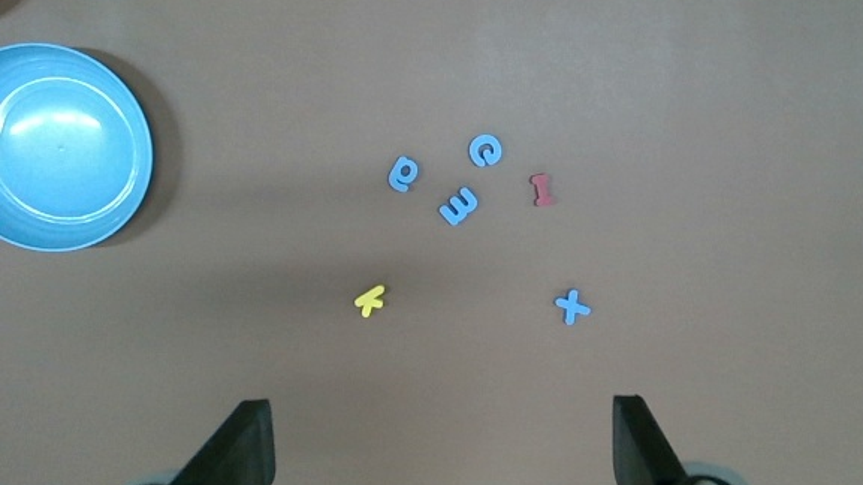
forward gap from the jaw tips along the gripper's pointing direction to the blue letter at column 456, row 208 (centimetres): 42.3
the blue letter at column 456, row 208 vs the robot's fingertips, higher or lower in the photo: higher
